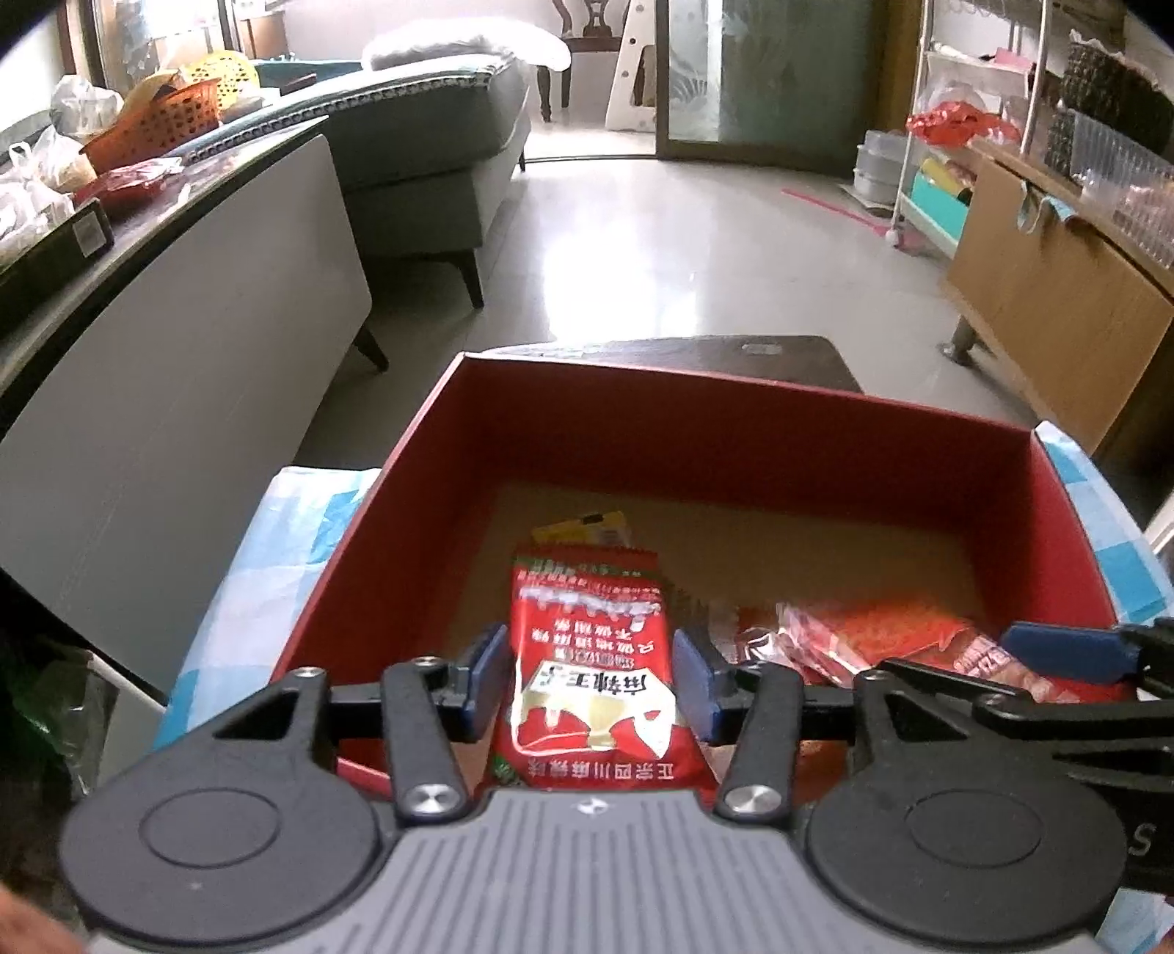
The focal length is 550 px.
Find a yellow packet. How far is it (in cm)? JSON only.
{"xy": [584, 527], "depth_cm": 25.0}
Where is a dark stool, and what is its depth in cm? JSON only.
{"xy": [771, 357], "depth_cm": 37.0}
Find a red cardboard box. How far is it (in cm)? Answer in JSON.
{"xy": [734, 441], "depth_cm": 23.6}
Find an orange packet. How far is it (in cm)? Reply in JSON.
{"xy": [881, 632], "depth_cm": 19.5}
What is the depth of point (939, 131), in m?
0.669
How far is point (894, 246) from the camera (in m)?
1.056
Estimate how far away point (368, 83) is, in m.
0.559
